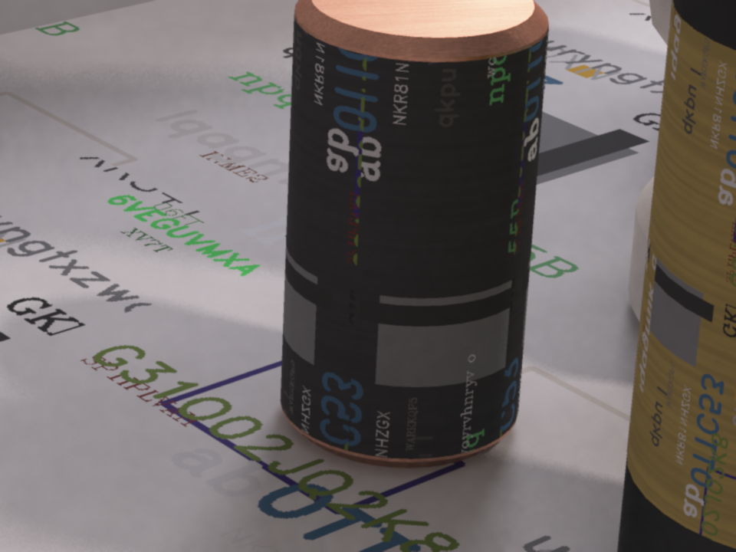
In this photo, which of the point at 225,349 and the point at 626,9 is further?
the point at 626,9

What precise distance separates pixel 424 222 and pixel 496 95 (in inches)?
1.47

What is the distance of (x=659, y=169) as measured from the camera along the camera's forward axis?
57.7 cm

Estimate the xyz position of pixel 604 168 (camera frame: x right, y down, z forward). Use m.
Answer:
(0.082, -0.037, 0.888)

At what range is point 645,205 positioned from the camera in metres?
0.772

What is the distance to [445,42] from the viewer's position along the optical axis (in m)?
0.637

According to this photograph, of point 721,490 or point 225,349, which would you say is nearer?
point 721,490

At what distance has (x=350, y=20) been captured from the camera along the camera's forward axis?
2.118 feet

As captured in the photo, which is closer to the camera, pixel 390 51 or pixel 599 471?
pixel 390 51

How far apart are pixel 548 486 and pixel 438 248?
0.244ft

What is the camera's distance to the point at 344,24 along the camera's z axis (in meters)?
0.643

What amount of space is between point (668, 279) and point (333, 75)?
116mm

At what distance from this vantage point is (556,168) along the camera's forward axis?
886mm

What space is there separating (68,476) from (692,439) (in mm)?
181

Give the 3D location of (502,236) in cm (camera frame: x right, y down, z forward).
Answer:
(3.5, -1.0, 66.5)

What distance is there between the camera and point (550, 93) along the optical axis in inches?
37.53

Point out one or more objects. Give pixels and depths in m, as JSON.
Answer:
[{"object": "can", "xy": [410, 224], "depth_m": 0.653}]

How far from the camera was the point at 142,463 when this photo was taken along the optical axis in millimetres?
683
